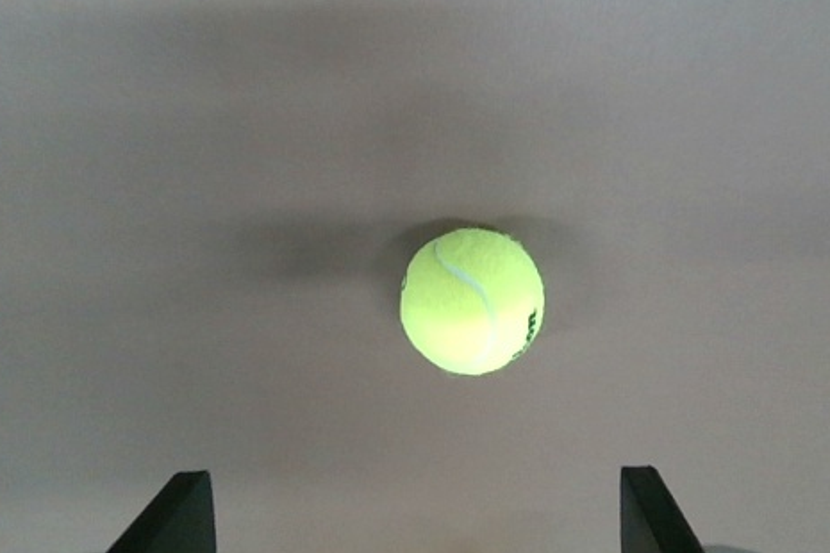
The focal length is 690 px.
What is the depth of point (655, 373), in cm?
37.2
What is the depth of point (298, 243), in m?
0.347
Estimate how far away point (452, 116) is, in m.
0.324
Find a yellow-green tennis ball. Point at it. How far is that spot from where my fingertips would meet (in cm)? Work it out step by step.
Where the fingertips would meet: pixel (417, 480), depth ≈ 16.4 cm
Yellow-green tennis ball: pixel (472, 302), depth ≈ 29.8 cm
Forward = object depth − fingertip depth = 29.8 − 16.4 = 13.4 cm
Right of the fingertips ≈ 1.5 cm
Down from the fingertips ≈ -2.8 cm
Total distance = √(forward² + right² + down²) = √(13.4² + 1.5² + (-2.8)²) = 13.8 cm
